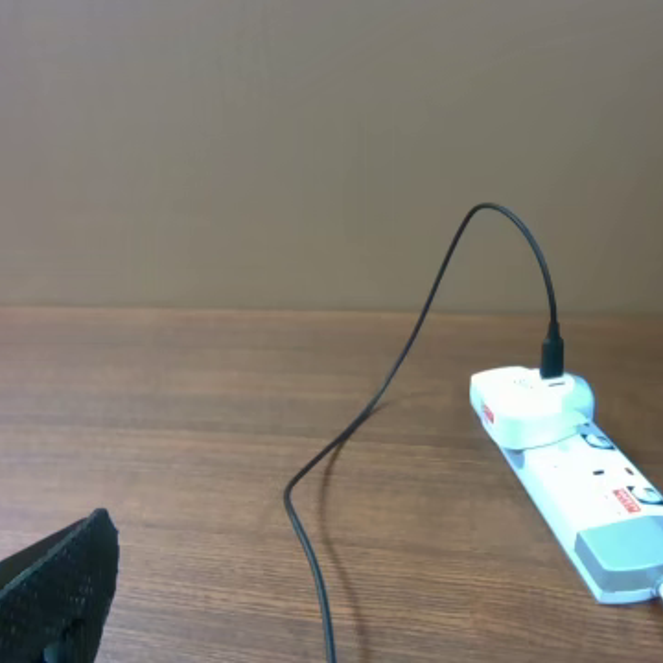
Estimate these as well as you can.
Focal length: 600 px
how far in front of the tool tip is the strip @ x=586, y=481, along the approach
Use m. Answer: Estimated 0.204 m.
How much do the fingers need to go left or right to get in line with the strip @ x=586, y=481 in m? Answer: 0.103 m to the right to line up with the strip @ x=586, y=481.
For this image, determine the depth of the black plug @ x=553, y=354. Use m. Answer: 0.379 m, roughly.
To center the gripper on the black plug @ x=553, y=354, go left or right? Answer: right
